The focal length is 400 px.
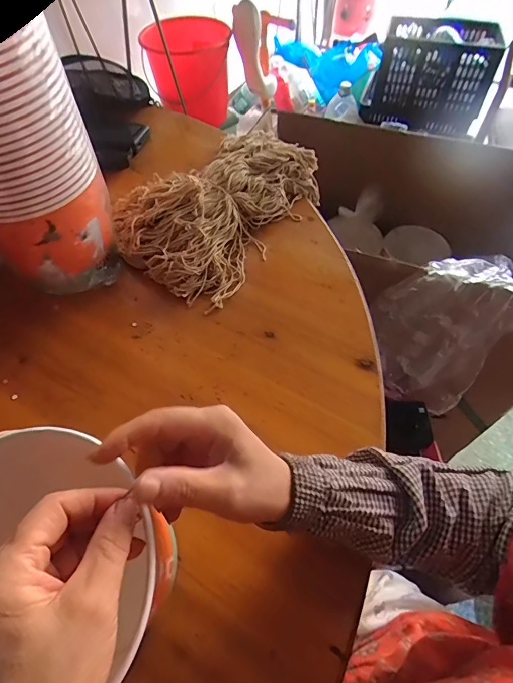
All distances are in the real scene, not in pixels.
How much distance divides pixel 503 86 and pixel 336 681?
77.61 inches

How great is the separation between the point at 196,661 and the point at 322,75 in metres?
2.561

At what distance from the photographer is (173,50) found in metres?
1.415

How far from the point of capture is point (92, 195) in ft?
1.490

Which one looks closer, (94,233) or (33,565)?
(33,565)

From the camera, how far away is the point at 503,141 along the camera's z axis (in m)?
1.436

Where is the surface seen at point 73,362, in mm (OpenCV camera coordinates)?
(-217, 25, 467)

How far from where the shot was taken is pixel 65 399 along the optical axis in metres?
0.439

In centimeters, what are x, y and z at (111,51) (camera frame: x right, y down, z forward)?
(-46.5, -93.1, 126.6)

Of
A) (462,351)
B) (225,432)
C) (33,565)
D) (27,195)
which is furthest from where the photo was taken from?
(462,351)

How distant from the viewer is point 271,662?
31.3 centimetres

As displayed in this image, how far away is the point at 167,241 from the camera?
0.520 metres

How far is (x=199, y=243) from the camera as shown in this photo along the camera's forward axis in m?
0.531

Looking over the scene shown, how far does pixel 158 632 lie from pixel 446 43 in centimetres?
192.0

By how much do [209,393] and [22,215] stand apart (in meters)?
0.272

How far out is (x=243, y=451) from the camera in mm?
243

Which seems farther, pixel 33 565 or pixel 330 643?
pixel 330 643

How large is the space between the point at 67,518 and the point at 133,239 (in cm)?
39.8

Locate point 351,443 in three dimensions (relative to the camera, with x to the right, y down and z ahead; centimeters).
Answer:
(9.8, 10.5, 40.6)

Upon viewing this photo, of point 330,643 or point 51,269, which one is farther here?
point 51,269

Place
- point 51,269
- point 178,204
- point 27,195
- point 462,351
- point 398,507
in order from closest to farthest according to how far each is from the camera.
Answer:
point 398,507
point 27,195
point 51,269
point 178,204
point 462,351

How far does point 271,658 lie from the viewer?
0.314 m

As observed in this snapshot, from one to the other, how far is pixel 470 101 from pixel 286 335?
159.5 centimetres
